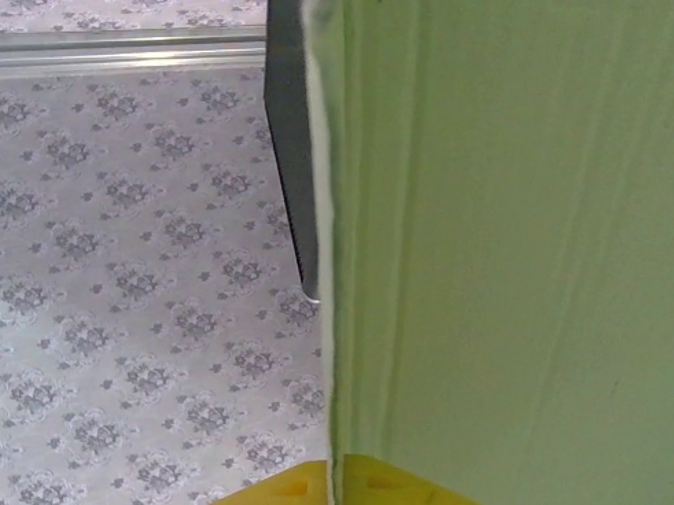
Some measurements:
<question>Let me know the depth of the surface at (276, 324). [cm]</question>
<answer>About 67.8 cm.</answer>
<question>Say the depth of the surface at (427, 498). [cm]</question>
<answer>It's 7.3 cm away.</answer>
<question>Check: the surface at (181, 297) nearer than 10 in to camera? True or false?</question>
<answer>false</answer>
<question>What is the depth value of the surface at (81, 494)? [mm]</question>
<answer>That's 599 mm.</answer>
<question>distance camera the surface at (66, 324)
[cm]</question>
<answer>63.1 cm or so.</answer>
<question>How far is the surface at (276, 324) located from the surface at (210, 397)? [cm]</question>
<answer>That's roughly 12.0 cm.</answer>
